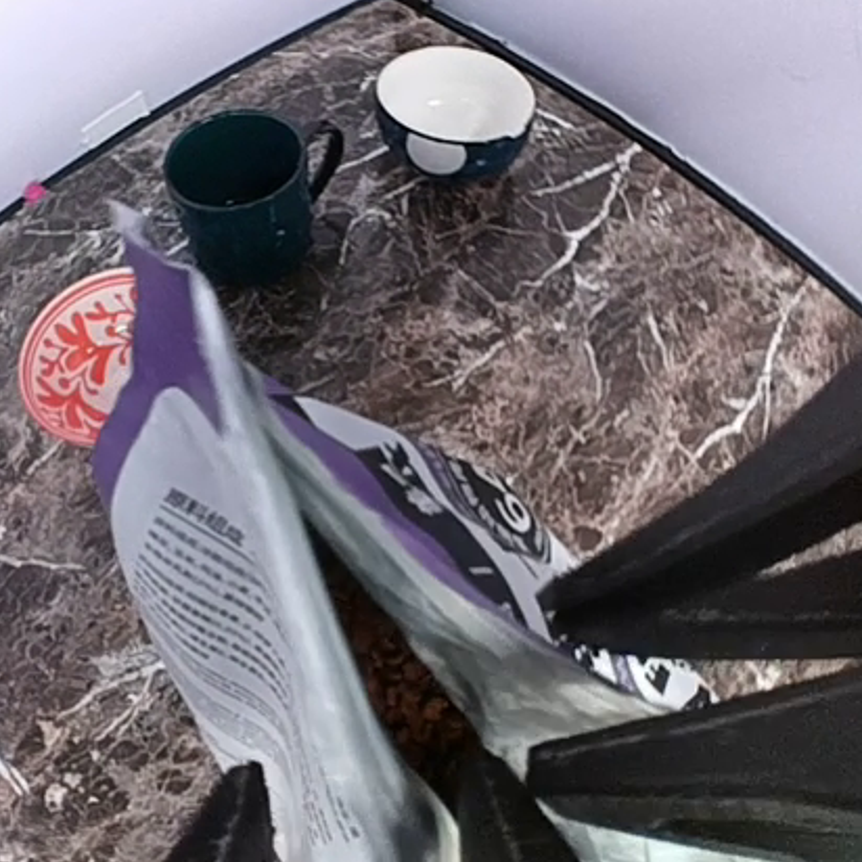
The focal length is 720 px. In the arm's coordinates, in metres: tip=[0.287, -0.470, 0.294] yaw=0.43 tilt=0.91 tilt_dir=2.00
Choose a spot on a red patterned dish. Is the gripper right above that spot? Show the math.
Red patterned dish: at (78, 344)
Where the gripper would land: (366, 770)
Offset right in the image ≈ -0.173 m
Offset up in the image ≈ 0.238 m
Image right, in the arm's axes = (cos(yaw), sin(yaw)) = (cos(0.43), sin(0.43)) = (0.909, 0.417)
Image up, in the arm's axes = (-sin(yaw), cos(yaw)) = (-0.417, 0.909)
Move = offset right * image right + offset up * image up = -0.173 * (0.909, 0.417) + 0.238 * (-0.417, 0.909) = (-0.257, 0.144) m
Goal = tip + move = (0.287, -0.470) + (-0.257, 0.144) = (0.030, -0.326) m
Distance to move = sqrt((-0.257)^2 + 0.144^2) = 0.295 m
Lined up (within 0.02 m)? 0.295 >= 0.02, so no
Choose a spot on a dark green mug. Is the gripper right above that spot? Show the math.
Dark green mug: at (250, 235)
Where the gripper would land: (366, 770)
Offset right in the image ≈ -0.065 m
Offset up in the image ≈ 0.293 m
Image right, in the arm's axes = (cos(yaw), sin(yaw)) = (cos(0.43), sin(0.43)) = (0.909, 0.417)
Image up, in the arm's axes = (-sin(yaw), cos(yaw)) = (-0.417, 0.909)
Move = offset right * image right + offset up * image up = -0.065 * (0.909, 0.417) + 0.293 * (-0.417, 0.909) = (-0.181, 0.239) m
Goal = tip + move = (0.287, -0.470) + (-0.181, 0.239) = (0.106, -0.231) m
Distance to move = sqrt((-0.181)^2 + 0.239^2) = 0.300 m
Lined up (within 0.02 m)? 0.300 >= 0.02, so no
